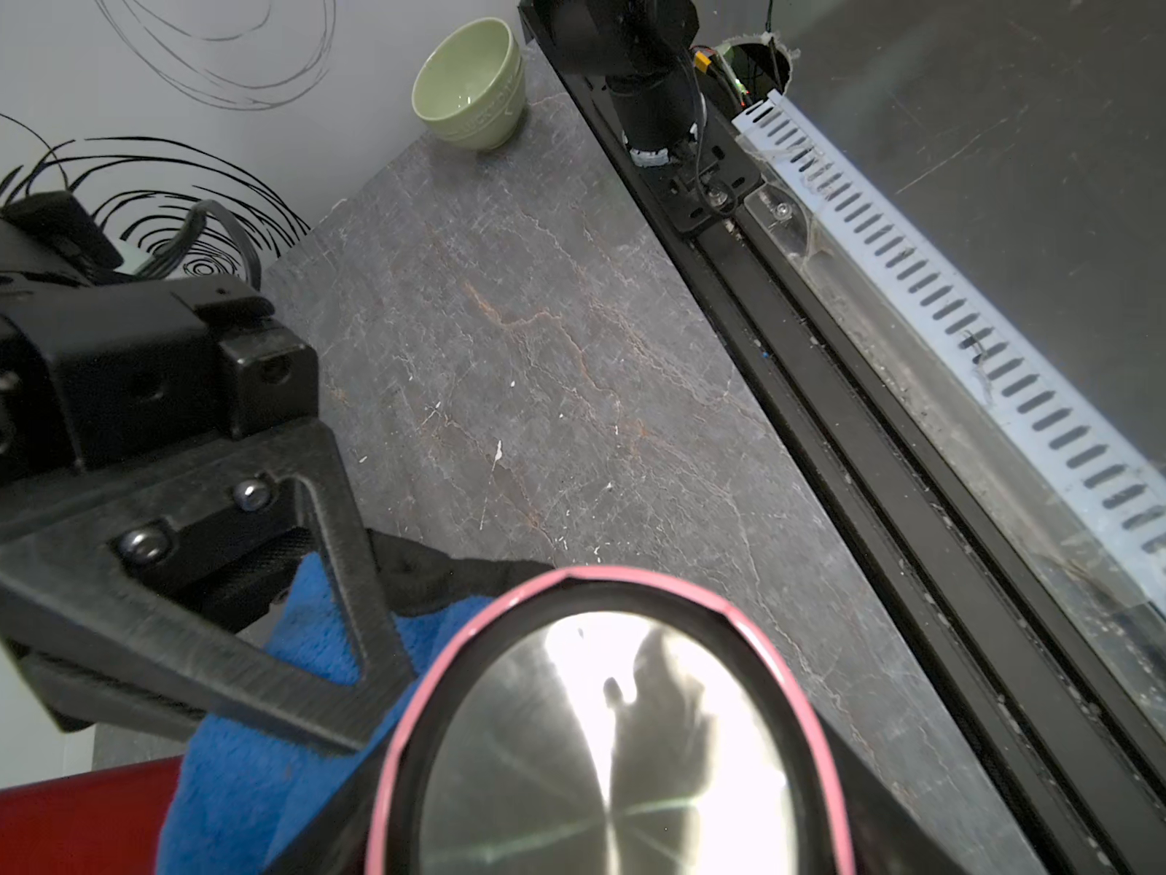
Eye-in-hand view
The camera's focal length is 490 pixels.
Q1. Which is it for the blue cloth at pixel (x=254, y=782) to reach the green ceramic bowl at pixel (x=482, y=114): farther from the camera, or closer to it?
A1. farther

Q2. Assuming the blue cloth at pixel (x=254, y=782) stays put, should the green ceramic bowl at pixel (x=482, y=114) be carried down or up in the picture to reach it?
A2. down

Q3. Compared with 50mm, is the green ceramic bowl at pixel (x=482, y=114) narrower?
A3. nope

